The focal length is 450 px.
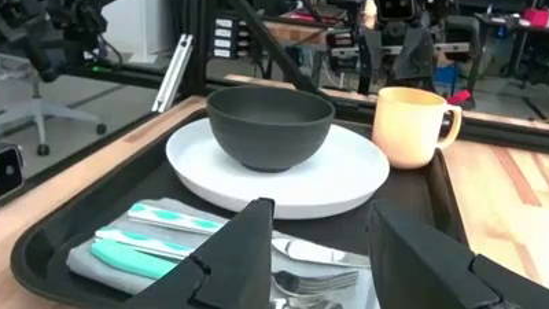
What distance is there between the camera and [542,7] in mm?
3797

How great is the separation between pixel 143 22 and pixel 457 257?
386.6 centimetres

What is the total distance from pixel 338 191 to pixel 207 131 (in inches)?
7.80

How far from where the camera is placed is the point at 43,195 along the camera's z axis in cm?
45.2

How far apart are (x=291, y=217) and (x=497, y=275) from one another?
1.213 ft

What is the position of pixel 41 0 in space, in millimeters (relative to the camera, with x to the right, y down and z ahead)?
(-411, -272, 790)

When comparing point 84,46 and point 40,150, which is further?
point 40,150

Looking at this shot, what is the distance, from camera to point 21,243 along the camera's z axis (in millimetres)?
340

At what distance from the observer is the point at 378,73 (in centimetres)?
58.0

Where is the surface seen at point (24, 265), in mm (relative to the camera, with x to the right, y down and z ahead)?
(-177, 79, 319)

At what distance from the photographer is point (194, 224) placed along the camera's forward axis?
1.271 ft

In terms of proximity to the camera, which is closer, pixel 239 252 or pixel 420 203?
pixel 239 252

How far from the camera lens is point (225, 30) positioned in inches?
62.34

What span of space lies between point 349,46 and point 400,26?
0.07 metres

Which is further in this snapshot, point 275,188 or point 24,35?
point 24,35

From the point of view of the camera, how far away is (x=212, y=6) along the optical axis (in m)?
0.79

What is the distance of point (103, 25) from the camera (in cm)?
86.7
